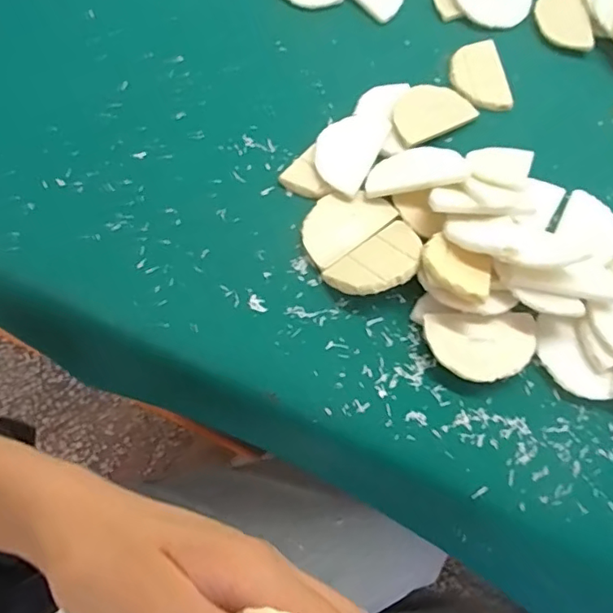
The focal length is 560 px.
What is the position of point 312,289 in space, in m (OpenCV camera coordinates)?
(0.004, -0.011, 0.370)

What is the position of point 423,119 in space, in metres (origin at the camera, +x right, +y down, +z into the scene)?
(0.087, -0.140, 0.417)

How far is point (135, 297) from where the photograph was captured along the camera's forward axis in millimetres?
356

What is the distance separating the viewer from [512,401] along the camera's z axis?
34.4 centimetres

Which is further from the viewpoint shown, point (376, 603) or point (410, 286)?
point (376, 603)

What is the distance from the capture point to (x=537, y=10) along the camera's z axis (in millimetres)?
470

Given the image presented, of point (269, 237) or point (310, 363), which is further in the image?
point (269, 237)

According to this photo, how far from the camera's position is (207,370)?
0.348m

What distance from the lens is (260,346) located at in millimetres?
352

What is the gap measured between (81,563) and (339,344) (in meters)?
0.206

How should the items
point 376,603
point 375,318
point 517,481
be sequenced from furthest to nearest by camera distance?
point 376,603 > point 375,318 > point 517,481

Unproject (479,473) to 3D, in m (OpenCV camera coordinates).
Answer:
(0.101, 0.097, 0.326)

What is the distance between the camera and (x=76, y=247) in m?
0.373

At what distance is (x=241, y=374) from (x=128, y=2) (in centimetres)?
33.5

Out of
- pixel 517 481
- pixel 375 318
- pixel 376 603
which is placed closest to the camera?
pixel 517 481

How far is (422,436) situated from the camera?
331 millimetres

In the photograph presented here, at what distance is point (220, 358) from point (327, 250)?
10.2 cm

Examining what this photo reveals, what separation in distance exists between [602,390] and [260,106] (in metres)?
0.311

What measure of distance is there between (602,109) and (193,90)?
32.0 centimetres

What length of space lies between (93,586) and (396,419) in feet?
0.659

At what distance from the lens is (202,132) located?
0.419 metres

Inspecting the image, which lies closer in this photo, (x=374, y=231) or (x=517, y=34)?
(x=374, y=231)

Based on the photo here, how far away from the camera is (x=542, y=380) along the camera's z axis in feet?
1.145
